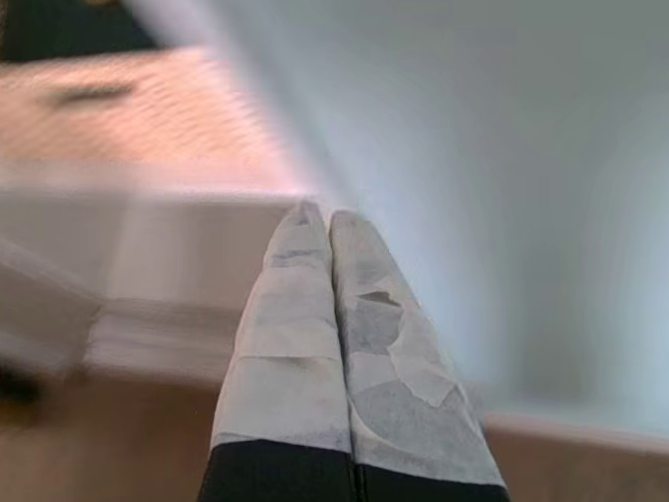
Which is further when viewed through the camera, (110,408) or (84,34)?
(110,408)

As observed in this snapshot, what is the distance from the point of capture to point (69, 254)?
0.932 m

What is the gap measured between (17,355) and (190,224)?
1.073ft

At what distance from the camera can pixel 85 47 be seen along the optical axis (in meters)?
0.537

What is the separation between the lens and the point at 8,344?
2.804ft

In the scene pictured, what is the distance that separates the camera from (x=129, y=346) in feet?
3.239

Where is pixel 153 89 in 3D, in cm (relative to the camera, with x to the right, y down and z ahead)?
(-12.1, -10.7, 42.4)

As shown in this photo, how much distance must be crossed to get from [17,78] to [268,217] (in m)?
0.577

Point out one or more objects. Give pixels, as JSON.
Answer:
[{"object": "door", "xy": [622, 152]}]

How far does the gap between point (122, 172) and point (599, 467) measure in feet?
2.244

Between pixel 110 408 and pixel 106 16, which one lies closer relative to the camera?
pixel 106 16

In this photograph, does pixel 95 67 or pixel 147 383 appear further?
pixel 147 383

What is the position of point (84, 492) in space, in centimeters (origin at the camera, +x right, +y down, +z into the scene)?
(-40.3, 39.0, 100.2)

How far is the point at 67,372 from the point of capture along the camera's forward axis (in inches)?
40.42

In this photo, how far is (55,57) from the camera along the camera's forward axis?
0.547m

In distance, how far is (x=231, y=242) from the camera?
3.272 feet

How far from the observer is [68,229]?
0.929 meters

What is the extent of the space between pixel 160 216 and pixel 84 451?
40.7 centimetres
